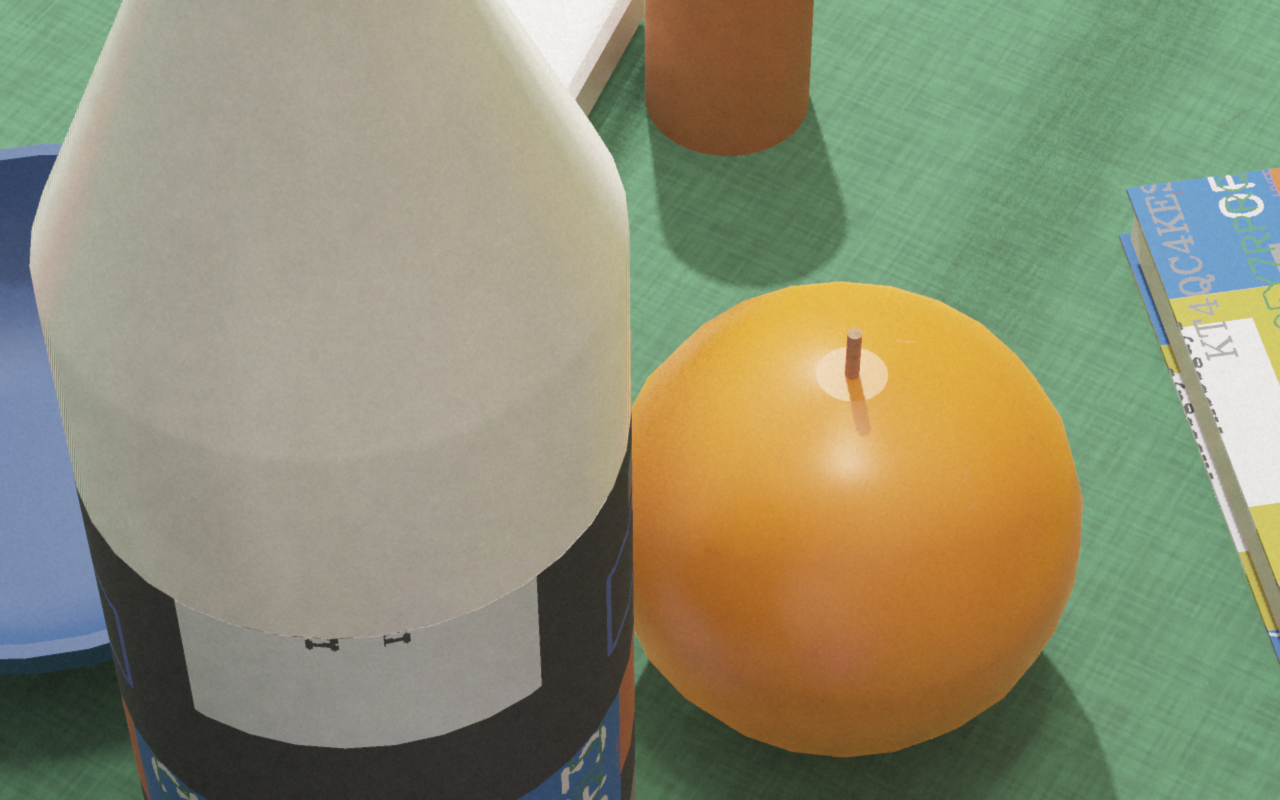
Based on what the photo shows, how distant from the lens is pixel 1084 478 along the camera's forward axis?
62.2 cm

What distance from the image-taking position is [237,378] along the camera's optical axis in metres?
0.381

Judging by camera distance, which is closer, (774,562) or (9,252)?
(774,562)

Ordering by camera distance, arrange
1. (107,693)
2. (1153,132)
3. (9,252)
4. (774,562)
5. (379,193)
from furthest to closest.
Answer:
1. (1153,132)
2. (9,252)
3. (107,693)
4. (774,562)
5. (379,193)

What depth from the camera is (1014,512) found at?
1.756ft

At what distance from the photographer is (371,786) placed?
0.438 meters

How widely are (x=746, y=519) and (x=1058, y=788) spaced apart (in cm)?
8.9

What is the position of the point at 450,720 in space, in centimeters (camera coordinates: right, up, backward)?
(-2.5, -4.3, -43.1)

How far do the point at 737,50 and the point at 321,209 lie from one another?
295 millimetres

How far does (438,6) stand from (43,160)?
0.281 meters

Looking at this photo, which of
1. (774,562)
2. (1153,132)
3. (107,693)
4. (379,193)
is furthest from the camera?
(1153,132)

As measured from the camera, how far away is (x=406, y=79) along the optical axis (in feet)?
1.208

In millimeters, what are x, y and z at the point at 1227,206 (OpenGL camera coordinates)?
(118, 39, -649)

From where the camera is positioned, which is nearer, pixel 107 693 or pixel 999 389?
pixel 999 389

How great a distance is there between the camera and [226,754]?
1.442 feet

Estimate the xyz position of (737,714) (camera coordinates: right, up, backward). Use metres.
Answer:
(0.017, -0.054, -0.549)

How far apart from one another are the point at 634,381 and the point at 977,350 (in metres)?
0.107

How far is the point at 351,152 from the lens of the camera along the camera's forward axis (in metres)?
0.368

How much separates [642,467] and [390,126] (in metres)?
0.185

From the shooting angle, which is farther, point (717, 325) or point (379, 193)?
point (717, 325)

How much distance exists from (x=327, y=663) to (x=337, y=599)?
1.4cm

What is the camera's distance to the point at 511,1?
68.9 cm

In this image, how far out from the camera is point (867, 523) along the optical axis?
52.6 cm
